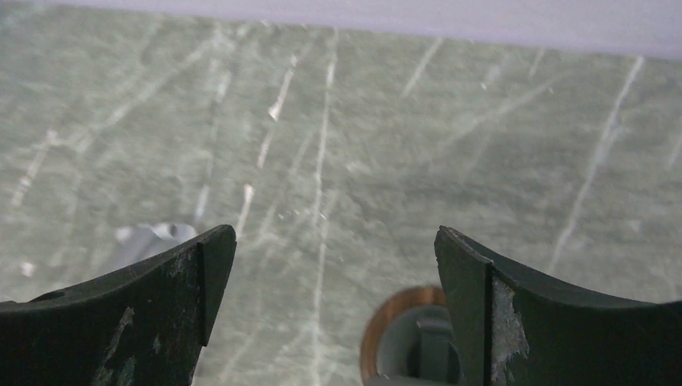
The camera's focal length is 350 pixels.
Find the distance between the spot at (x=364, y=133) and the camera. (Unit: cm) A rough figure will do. 28 cm
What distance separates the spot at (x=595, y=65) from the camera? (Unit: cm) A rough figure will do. 27 cm
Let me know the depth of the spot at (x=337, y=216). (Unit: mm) 266 mm
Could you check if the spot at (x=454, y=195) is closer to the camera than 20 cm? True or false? false
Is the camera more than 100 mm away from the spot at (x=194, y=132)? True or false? true
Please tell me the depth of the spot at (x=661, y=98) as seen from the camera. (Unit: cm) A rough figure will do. 25 cm
